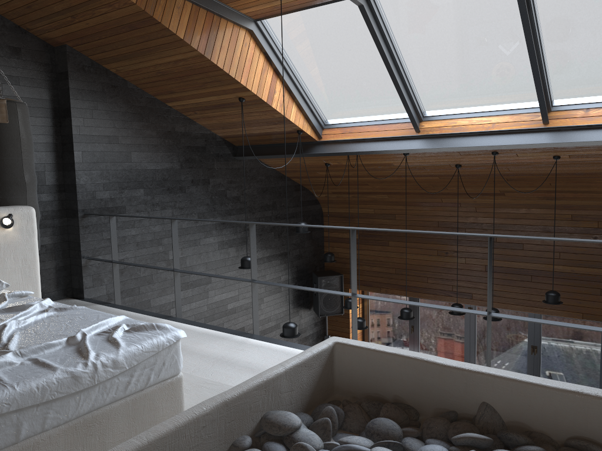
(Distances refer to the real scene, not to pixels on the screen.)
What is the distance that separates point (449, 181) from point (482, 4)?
9.55 feet

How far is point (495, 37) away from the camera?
4680 mm

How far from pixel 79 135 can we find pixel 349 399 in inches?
172

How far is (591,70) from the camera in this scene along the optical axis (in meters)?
4.60

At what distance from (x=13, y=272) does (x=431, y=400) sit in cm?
299

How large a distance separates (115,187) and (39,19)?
1801mm

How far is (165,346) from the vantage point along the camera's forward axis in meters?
2.21

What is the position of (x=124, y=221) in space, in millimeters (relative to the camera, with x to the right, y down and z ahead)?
(-1995, -31, 5886)

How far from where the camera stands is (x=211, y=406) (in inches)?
65.4

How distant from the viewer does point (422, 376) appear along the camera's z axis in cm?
201

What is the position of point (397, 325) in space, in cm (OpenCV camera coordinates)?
(169, 176, 912)

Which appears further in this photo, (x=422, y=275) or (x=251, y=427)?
(x=422, y=275)

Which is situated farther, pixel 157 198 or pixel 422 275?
pixel 422 275

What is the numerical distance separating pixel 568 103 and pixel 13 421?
16.7ft

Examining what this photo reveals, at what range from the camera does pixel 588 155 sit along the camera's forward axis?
541cm

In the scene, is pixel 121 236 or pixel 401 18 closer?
pixel 401 18

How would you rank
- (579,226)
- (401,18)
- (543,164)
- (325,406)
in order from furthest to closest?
(579,226)
(543,164)
(401,18)
(325,406)

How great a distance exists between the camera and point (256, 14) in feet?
17.3

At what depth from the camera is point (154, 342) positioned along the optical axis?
7.16 feet

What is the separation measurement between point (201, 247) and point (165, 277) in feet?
2.23

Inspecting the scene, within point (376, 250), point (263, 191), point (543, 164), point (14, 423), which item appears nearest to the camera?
point (14, 423)

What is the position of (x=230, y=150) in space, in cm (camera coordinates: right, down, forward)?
(-98, -103, 724)

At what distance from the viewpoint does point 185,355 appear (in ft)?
12.4
